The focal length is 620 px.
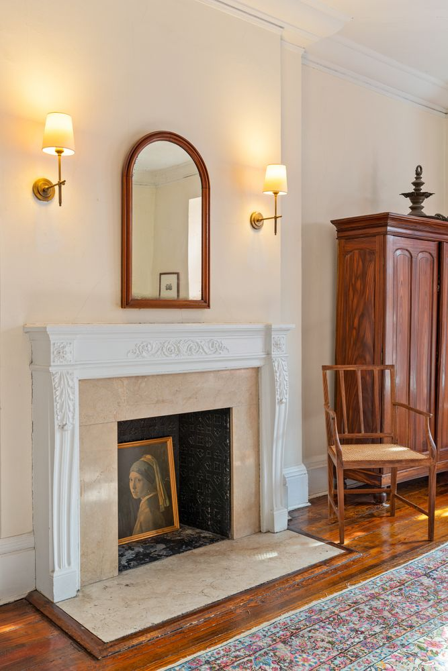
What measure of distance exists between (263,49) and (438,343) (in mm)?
2300

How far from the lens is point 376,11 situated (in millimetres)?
3770

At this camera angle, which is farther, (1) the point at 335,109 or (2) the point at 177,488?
(1) the point at 335,109

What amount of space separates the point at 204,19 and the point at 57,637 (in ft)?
10.1

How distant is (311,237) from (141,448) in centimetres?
188

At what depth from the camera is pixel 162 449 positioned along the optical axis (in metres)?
3.52

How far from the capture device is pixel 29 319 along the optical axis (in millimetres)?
2736

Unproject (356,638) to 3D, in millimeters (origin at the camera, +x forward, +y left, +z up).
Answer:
(2383, -513, -1170)

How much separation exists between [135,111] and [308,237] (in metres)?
1.63

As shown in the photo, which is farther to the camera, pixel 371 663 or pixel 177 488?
pixel 177 488

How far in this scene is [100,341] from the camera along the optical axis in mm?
2811

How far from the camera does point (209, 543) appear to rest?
3344mm

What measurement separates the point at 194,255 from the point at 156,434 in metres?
1.05

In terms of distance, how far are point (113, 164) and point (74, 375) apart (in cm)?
104

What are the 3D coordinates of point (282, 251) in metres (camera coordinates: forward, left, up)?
(3.93, -0.37, 0.53)

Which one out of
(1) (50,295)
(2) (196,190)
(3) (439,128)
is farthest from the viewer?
(3) (439,128)

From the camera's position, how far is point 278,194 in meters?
3.60

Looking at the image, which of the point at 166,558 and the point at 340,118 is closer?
the point at 166,558

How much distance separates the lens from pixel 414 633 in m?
2.42

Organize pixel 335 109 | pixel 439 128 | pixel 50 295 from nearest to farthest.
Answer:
pixel 50 295 → pixel 335 109 → pixel 439 128

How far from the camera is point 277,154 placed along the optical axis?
12.3 ft

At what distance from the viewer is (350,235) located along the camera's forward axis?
13.8ft

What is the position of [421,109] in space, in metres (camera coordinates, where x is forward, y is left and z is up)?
(5.12, -1.64, 1.88)
